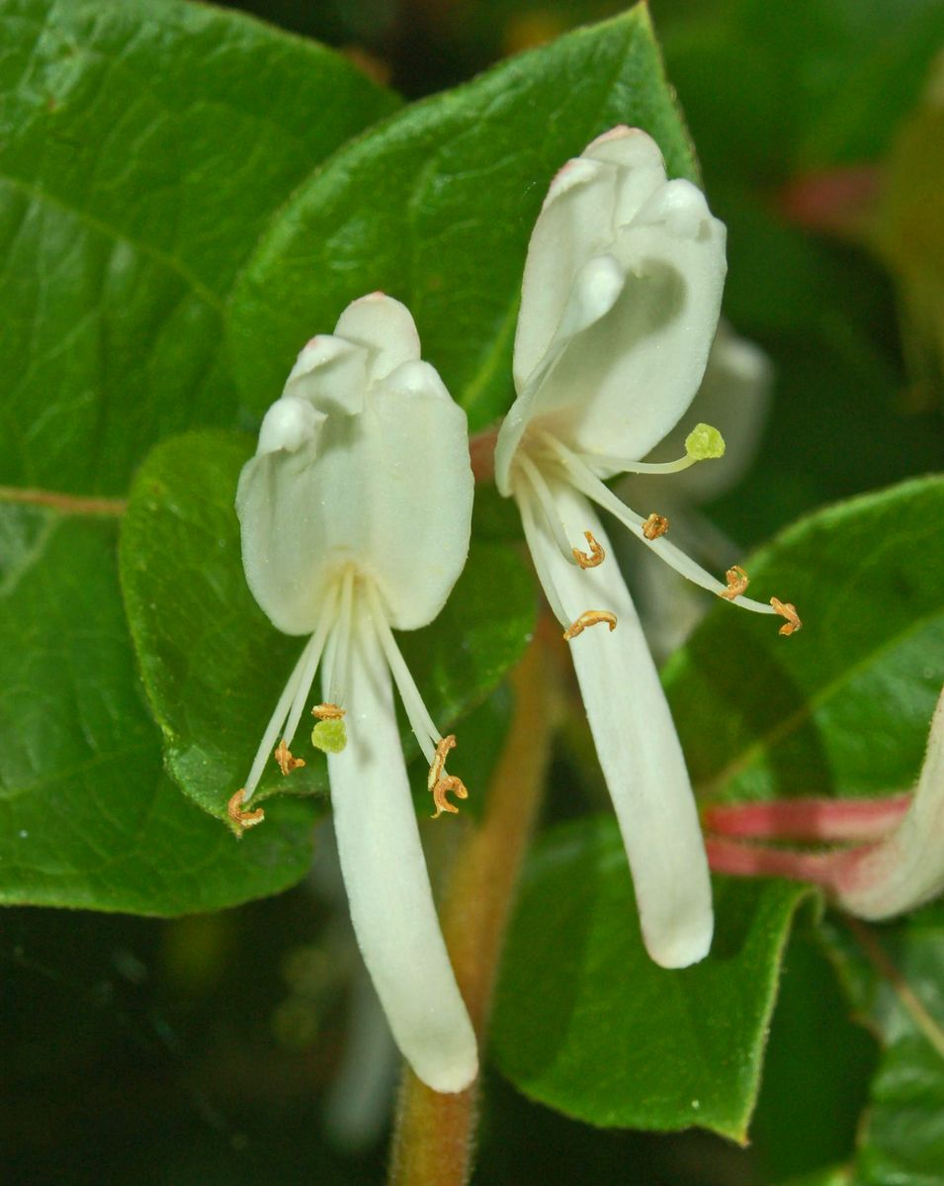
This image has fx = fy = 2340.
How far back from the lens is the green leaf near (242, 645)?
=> 9.2 centimeters
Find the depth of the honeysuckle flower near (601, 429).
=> 9.3 centimeters
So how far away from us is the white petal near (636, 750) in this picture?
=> 9.1 centimeters
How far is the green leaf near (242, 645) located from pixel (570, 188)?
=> 2.2 centimeters
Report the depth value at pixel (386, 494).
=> 8.8 centimeters
